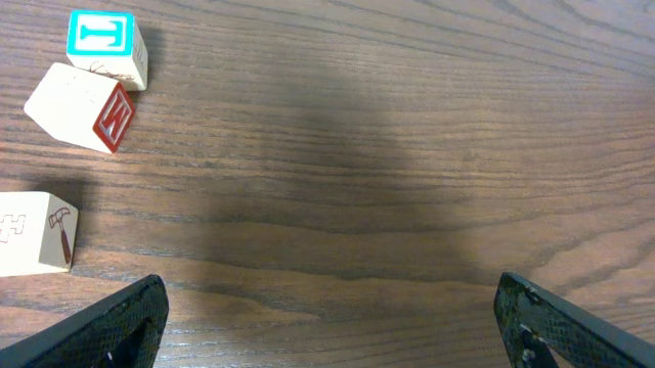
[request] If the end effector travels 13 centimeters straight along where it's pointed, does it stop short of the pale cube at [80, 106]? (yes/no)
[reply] No
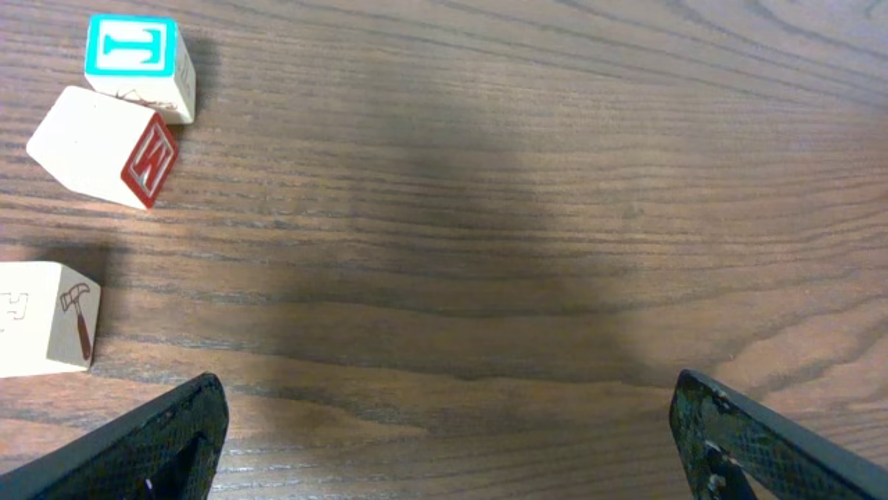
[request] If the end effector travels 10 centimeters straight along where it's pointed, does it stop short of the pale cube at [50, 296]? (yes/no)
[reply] No
